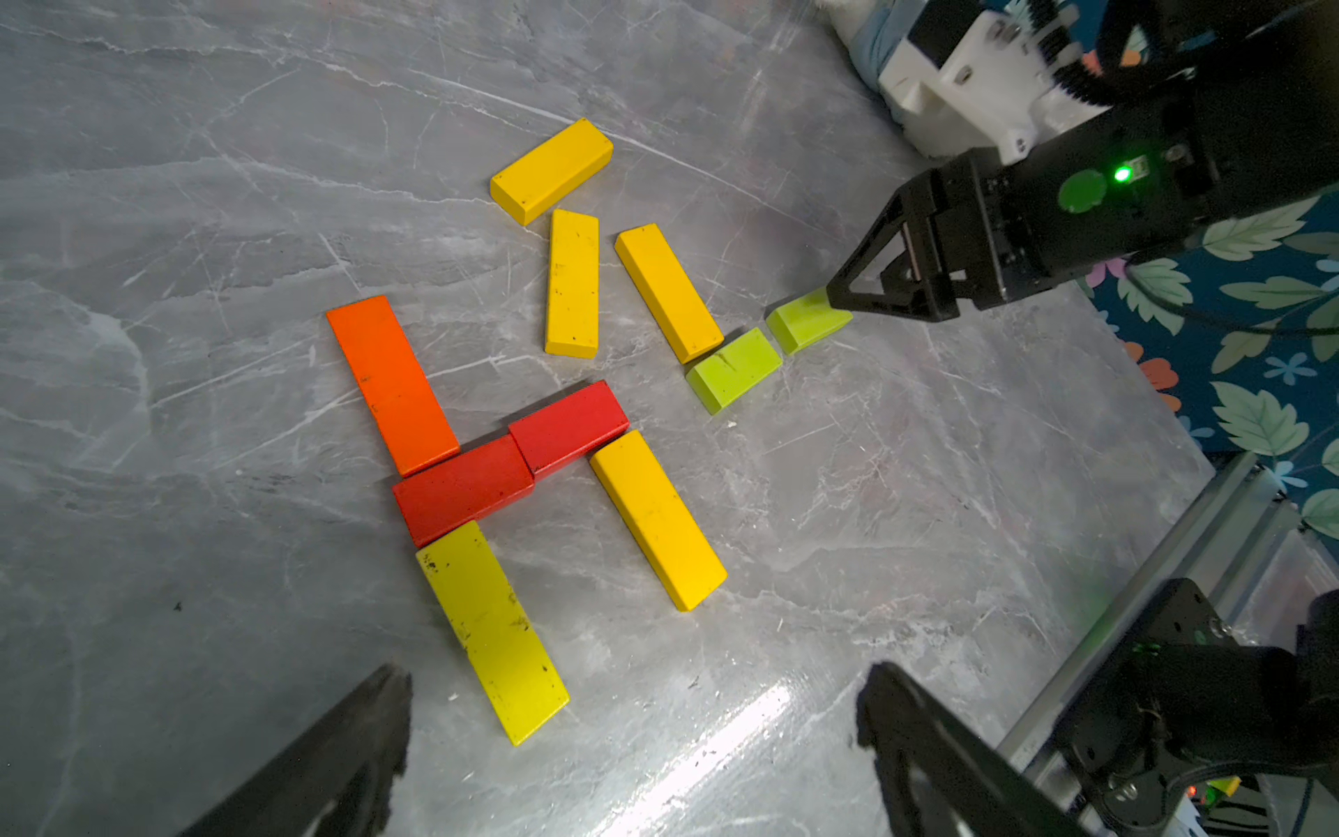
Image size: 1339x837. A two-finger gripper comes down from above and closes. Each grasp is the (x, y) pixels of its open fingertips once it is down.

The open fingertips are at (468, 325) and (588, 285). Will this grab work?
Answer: No

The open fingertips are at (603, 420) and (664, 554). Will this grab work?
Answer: No

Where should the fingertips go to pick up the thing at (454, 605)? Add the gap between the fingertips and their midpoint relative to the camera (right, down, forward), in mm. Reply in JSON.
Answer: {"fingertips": [[477, 428], [524, 527]], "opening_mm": 55, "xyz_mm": [-76, 27, 243]}

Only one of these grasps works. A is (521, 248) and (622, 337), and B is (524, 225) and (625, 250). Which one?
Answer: A

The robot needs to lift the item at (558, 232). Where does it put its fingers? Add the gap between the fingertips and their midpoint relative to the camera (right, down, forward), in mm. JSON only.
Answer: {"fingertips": [[530, 280], [611, 293]], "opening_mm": 50, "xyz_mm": [-48, -79, 295]}

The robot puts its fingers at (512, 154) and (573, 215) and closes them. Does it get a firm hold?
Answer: Yes

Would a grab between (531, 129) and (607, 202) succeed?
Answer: Yes

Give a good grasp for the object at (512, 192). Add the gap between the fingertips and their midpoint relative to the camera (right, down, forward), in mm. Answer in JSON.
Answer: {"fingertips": [[527, 149], [583, 202]], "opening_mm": 52, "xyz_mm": [-63, -157, 321]}

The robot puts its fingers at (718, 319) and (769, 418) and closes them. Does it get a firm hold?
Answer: Yes

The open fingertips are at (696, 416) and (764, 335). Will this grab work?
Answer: Yes

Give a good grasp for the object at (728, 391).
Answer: [[726, 326], [753, 416]]

